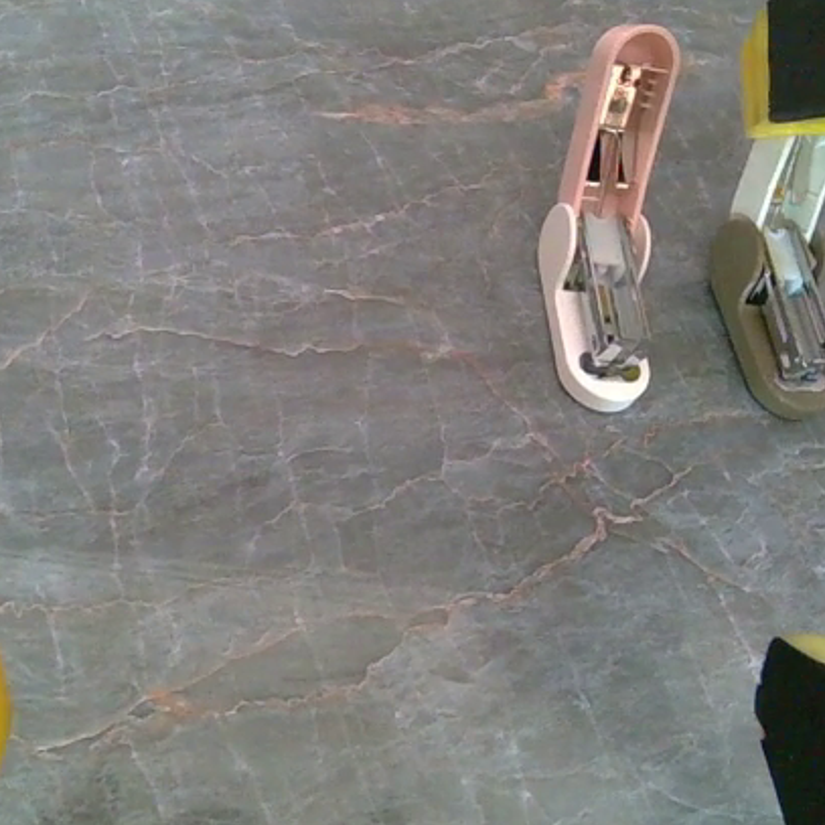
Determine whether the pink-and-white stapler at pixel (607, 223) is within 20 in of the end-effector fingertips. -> Yes
